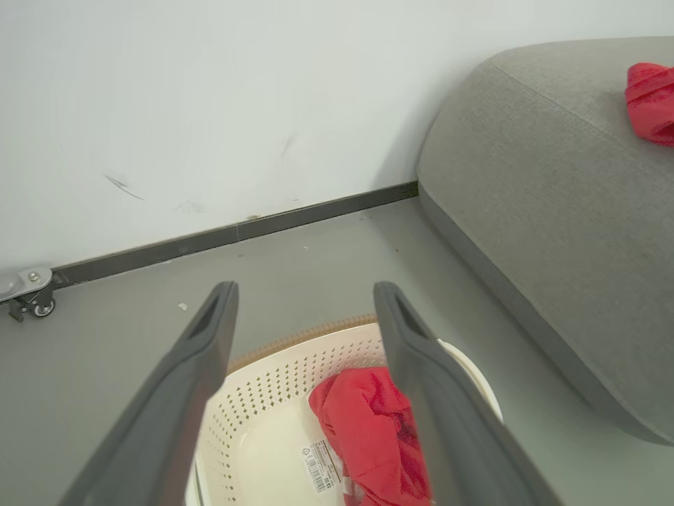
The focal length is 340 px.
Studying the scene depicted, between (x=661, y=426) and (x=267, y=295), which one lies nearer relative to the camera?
(x=661, y=426)

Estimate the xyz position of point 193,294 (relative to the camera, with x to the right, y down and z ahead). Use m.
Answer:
(-0.255, 0.074, 0.587)

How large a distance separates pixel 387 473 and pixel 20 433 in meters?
0.488

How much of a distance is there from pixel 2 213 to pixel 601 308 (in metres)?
0.797

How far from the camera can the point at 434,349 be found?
8.3 cm

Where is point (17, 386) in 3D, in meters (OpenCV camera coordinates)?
(-0.468, 0.195, 0.442)

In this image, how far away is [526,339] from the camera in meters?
0.597

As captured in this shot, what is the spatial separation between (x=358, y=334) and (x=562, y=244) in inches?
11.18

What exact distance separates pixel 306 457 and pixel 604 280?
0.432m

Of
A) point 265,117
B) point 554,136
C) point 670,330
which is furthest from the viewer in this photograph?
point 265,117

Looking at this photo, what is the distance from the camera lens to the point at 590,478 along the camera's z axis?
1.466ft

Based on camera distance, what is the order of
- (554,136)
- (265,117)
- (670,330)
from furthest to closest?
(265,117)
(554,136)
(670,330)

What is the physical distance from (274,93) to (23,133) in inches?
12.89

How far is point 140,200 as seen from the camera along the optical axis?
0.521 meters

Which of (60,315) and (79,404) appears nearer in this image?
(79,404)

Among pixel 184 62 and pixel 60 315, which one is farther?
pixel 60 315

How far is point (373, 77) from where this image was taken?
55.2 cm

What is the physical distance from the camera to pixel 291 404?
1.553 feet

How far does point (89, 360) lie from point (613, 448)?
792mm

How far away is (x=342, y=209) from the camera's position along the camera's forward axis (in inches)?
29.32

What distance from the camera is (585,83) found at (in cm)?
44.1

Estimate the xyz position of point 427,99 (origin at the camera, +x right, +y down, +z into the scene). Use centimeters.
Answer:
(16.2, -27.5, 62.9)

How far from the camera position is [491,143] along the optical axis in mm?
512
